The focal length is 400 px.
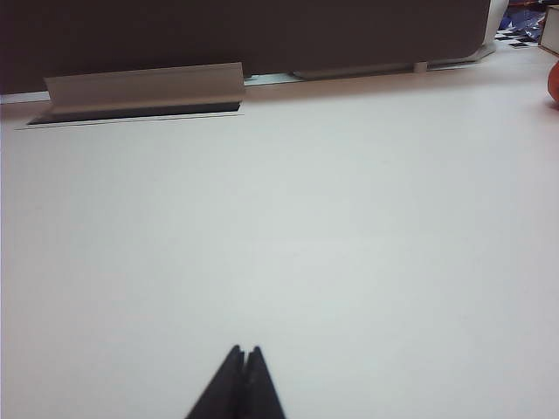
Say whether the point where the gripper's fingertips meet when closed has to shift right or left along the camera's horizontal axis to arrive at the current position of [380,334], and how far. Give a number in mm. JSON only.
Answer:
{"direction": "right", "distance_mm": 72}

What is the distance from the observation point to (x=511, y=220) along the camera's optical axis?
0.35 metres

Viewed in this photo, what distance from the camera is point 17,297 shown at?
1.065 ft

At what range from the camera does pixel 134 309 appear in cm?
30.0

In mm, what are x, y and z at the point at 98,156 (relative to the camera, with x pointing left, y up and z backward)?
(256, 71, -549)

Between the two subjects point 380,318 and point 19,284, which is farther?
point 19,284

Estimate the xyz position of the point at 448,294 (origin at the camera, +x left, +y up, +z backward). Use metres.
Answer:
(-0.116, -0.061, -0.283)

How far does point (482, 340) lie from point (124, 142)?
521 mm

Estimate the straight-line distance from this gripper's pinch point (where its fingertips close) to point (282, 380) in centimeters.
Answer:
15.8

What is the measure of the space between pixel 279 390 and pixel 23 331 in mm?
199

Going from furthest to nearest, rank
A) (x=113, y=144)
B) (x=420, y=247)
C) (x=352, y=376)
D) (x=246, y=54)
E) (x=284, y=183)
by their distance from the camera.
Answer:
1. (x=246, y=54)
2. (x=113, y=144)
3. (x=284, y=183)
4. (x=420, y=247)
5. (x=352, y=376)

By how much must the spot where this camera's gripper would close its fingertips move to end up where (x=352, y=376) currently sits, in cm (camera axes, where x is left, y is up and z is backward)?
(-4.9, -6.3, -14.2)

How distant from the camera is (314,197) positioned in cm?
40.8

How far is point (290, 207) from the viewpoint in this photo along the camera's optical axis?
397 mm

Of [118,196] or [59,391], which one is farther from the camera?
[118,196]

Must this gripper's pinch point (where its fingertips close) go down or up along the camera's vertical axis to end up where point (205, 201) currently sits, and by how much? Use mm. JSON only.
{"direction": "up", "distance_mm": 45}

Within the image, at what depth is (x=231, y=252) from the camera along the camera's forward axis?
0.34 metres

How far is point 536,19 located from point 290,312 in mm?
914

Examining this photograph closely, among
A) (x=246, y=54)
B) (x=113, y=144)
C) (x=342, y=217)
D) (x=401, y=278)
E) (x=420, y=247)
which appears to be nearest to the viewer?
(x=401, y=278)

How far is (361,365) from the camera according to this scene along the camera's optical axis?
0.798 feet

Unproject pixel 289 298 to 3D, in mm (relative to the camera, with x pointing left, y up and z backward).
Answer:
(-4, -67, -294)

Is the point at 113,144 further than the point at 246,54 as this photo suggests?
No

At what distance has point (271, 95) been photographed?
70.7cm

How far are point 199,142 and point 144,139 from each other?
9.4 centimetres

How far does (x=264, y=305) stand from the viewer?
11.44 inches

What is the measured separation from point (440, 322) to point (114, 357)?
217mm

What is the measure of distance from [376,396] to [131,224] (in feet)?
0.93
